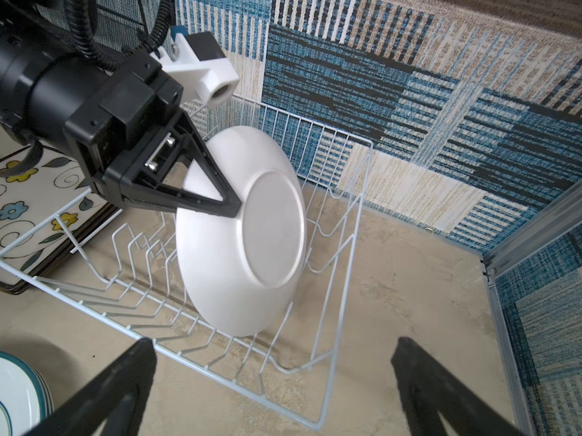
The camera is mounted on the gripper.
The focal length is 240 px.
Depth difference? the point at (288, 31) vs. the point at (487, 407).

14.2 inches.

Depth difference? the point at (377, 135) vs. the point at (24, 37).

14.2 inches.

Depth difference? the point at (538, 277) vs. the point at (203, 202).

10.7 inches.

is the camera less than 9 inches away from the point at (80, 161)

Yes.

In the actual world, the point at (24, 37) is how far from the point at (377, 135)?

19.1 inches.

